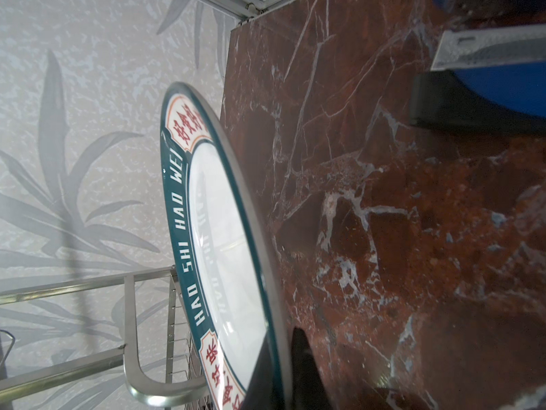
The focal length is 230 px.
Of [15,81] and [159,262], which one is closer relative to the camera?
[15,81]

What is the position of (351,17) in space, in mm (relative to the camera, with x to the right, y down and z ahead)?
(66, -145, 189)

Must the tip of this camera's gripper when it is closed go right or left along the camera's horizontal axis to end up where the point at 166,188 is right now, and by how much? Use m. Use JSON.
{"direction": "left", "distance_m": 0.095}

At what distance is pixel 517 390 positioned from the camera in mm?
104

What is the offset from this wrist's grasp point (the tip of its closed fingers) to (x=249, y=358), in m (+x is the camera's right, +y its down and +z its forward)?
(-0.017, 0.037, 0.047)

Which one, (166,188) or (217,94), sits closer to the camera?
(166,188)

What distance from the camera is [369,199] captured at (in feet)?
0.569

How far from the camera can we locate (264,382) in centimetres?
6.4

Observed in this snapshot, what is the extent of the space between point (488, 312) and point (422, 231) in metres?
0.048

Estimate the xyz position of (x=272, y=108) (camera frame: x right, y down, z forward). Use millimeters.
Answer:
(0, -113, 292)

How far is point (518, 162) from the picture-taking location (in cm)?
10.5

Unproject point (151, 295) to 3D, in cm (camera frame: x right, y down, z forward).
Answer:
(-29.2, 20.4, 56.9)

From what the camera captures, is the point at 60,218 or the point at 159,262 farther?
the point at 159,262

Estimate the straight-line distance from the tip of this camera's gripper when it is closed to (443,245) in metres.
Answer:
0.108

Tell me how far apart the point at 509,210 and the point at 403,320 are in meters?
0.086

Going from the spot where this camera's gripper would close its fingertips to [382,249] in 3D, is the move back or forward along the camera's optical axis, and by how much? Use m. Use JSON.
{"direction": "forward", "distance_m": 0.070}

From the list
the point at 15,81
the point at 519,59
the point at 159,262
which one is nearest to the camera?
the point at 519,59

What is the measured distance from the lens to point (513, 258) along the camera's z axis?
0.106m

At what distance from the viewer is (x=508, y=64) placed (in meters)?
0.088

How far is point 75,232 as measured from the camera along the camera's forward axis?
0.447 m

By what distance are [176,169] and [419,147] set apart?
0.177 meters

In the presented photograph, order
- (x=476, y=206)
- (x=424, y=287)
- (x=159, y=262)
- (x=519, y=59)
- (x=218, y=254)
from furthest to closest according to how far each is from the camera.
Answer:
(x=159, y=262), (x=218, y=254), (x=424, y=287), (x=476, y=206), (x=519, y=59)

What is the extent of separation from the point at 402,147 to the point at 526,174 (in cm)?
6.3

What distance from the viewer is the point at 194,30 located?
41.6cm

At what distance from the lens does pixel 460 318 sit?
123 mm

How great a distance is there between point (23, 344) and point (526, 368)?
2.422 feet

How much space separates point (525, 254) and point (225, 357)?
0.186m
